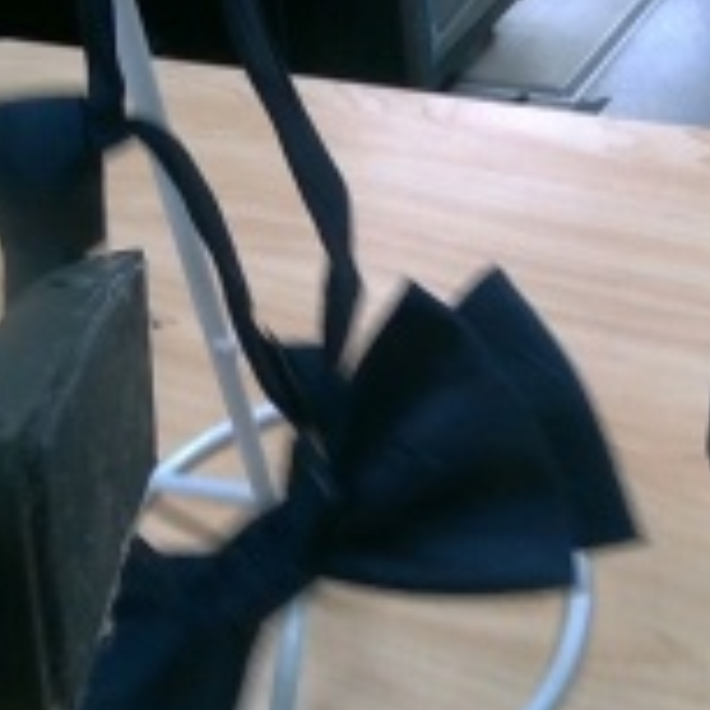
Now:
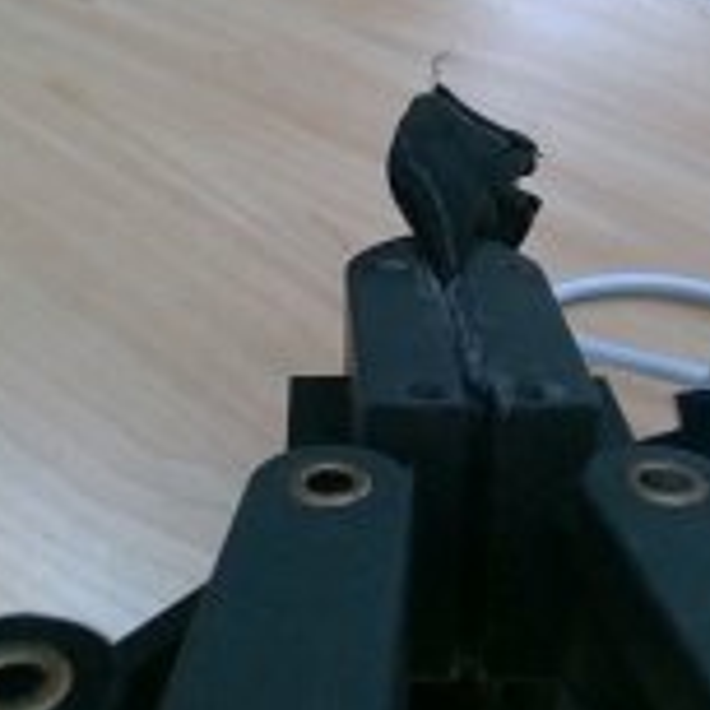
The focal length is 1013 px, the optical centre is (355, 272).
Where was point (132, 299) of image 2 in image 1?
out of view
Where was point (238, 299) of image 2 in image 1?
out of view
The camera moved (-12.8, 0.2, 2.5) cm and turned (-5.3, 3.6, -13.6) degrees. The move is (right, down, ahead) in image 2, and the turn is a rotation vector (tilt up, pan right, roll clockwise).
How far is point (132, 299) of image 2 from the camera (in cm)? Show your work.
Same point in image 1: out of view, so can't triangulate
Depth by eye ≈ 28.0 cm
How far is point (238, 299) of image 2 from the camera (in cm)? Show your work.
Same point in image 1: out of view, so can't triangulate
Depth by eye ≈ 28.3 cm
